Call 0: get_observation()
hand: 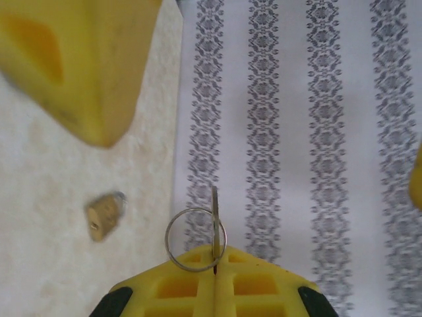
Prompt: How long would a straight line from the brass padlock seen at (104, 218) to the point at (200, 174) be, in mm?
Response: 294

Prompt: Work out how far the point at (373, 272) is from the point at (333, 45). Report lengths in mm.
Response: 481

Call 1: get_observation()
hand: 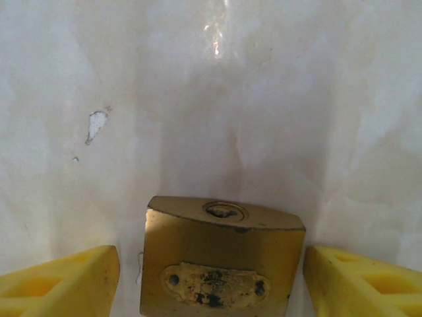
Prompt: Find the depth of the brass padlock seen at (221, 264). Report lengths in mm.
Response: 75

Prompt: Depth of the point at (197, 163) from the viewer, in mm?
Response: 86

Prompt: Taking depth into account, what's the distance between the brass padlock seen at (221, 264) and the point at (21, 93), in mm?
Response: 82

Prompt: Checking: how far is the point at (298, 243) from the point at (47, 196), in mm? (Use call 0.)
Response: 455

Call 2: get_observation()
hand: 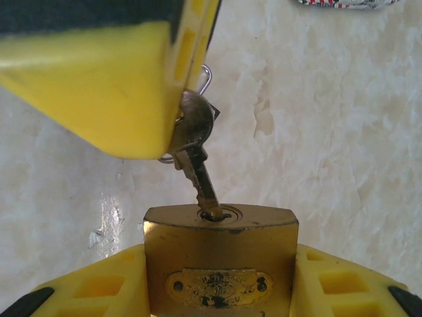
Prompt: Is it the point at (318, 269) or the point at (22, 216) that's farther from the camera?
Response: point at (22, 216)

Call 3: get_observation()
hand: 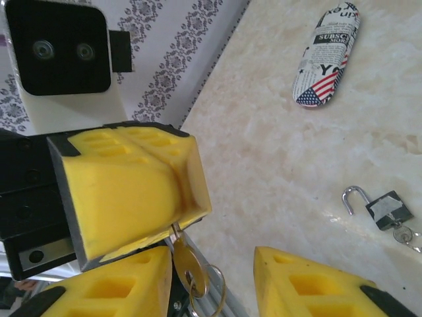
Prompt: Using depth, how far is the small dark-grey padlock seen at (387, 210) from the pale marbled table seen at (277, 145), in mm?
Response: 188

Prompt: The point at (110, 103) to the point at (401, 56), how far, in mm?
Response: 350

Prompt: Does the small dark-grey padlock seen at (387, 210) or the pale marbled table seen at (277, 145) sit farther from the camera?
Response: pale marbled table

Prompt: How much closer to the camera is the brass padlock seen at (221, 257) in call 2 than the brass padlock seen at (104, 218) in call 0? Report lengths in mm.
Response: 242

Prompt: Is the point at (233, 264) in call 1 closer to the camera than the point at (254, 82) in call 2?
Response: Yes

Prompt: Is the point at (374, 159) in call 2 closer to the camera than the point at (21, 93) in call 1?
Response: No

